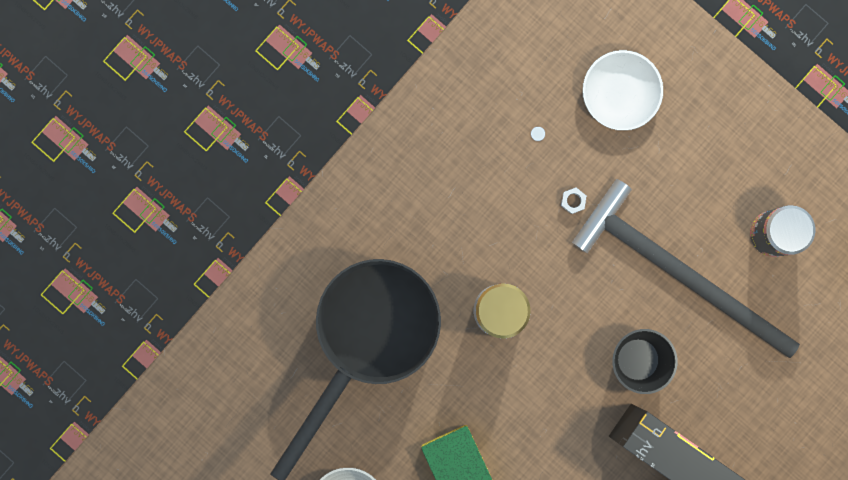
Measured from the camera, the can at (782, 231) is 2.26m away.
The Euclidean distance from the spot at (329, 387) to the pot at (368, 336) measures 0.12m.
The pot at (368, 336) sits 2.37m from the camera.
